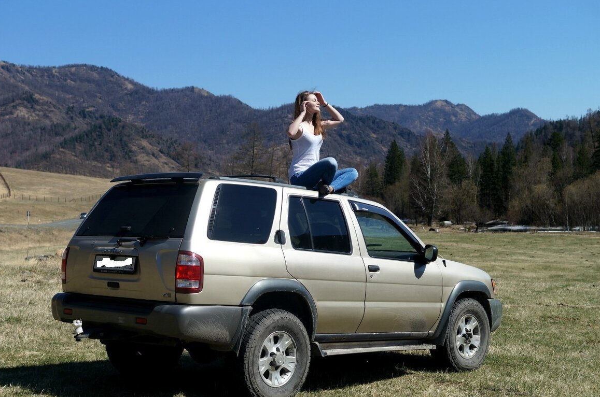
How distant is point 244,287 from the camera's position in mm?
5248

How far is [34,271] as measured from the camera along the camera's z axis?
1660 cm

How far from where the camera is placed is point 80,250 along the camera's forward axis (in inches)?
226

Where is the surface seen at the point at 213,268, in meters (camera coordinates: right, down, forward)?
(-0.69, 0.56, 5.06)

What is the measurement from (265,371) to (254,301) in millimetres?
639

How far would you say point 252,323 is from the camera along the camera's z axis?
529cm

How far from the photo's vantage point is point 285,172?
243ft

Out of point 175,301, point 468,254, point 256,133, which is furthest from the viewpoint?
point 256,133

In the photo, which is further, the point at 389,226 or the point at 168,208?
the point at 389,226

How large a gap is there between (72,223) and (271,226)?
185ft

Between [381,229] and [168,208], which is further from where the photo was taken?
[381,229]

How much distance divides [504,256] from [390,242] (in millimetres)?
29736

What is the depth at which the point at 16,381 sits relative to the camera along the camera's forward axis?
5.95 m

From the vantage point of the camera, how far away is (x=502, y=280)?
20295 mm

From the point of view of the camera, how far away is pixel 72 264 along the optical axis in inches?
227

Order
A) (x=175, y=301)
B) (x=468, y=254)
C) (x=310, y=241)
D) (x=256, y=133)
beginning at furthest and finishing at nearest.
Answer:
(x=256, y=133)
(x=468, y=254)
(x=310, y=241)
(x=175, y=301)

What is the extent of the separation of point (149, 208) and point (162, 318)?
1078 millimetres

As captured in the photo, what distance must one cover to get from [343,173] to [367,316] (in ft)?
5.04

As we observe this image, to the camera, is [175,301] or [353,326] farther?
[353,326]

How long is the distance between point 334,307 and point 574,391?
2665mm

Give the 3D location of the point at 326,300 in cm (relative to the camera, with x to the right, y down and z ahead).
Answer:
(25, 96, 591)

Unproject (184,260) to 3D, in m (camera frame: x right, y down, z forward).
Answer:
(-0.92, 0.50, 4.99)

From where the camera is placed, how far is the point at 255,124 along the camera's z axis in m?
65.0
